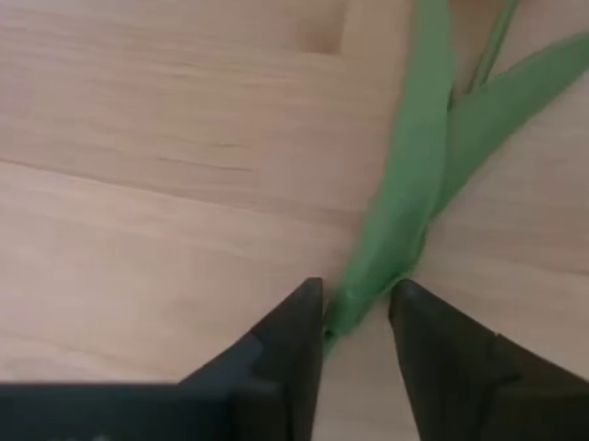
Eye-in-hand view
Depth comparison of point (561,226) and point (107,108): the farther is point (107,108).
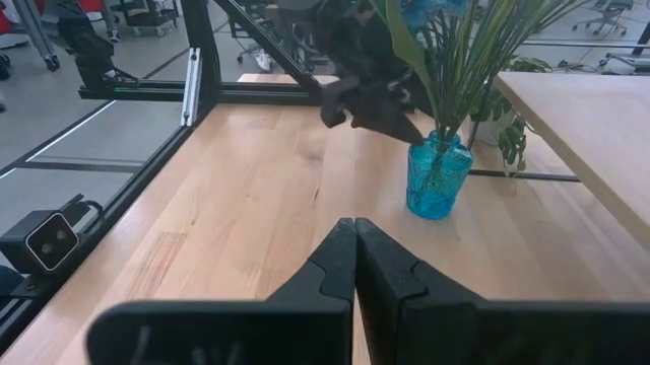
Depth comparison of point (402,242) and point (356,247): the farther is point (402,242).
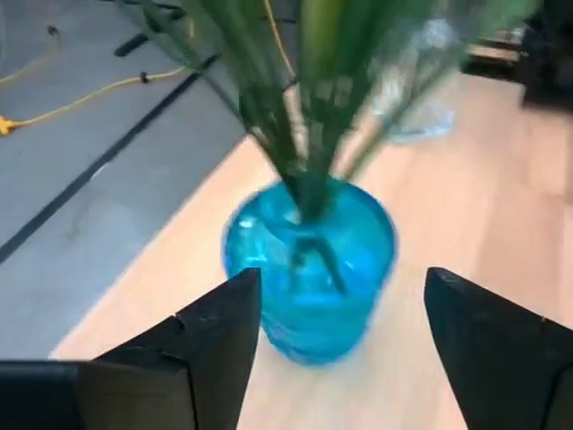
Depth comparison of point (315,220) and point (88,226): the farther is point (88,226).
